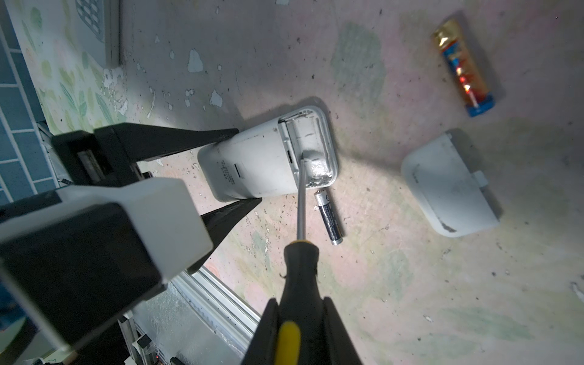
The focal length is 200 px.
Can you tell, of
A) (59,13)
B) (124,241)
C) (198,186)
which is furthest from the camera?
(59,13)

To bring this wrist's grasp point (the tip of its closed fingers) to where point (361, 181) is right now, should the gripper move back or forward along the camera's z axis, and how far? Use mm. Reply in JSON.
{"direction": "forward", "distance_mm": 52}

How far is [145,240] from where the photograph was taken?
0.066 metres

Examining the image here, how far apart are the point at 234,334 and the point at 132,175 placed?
298 mm

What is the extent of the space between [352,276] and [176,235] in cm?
14.8

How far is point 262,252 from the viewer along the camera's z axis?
0.226 meters

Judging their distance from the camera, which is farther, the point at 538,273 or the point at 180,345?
the point at 180,345

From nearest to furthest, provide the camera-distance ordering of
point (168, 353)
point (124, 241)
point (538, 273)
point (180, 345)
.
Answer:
1. point (124, 241)
2. point (538, 273)
3. point (180, 345)
4. point (168, 353)

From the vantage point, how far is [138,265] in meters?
0.064

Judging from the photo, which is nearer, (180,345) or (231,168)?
(231,168)

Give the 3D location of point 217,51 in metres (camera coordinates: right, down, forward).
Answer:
(-0.065, -0.107, 0.169)

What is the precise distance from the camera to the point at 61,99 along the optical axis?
36.4 centimetres

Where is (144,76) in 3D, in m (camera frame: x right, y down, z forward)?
(-0.170, -0.119, 0.229)

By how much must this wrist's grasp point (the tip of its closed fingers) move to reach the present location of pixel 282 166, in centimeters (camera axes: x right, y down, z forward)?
(-1.0, -6.8, 6.3)

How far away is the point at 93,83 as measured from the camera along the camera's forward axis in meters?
0.289

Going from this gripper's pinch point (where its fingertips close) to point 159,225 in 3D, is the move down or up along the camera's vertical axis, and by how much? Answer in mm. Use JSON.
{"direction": "up", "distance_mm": 39}

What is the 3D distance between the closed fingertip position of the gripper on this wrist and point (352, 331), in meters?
0.140

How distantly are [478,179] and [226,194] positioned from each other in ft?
0.617

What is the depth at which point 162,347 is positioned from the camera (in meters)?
0.595

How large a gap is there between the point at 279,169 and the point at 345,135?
0.054 meters

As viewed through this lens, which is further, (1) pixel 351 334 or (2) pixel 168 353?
(2) pixel 168 353

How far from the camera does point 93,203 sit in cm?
6.5

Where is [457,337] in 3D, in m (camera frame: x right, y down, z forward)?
(0.116, 0.100, 0.149)

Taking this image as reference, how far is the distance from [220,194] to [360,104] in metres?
0.148

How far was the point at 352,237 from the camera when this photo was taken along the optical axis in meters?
0.165

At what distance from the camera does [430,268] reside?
5.61 inches

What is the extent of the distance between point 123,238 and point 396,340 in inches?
8.21
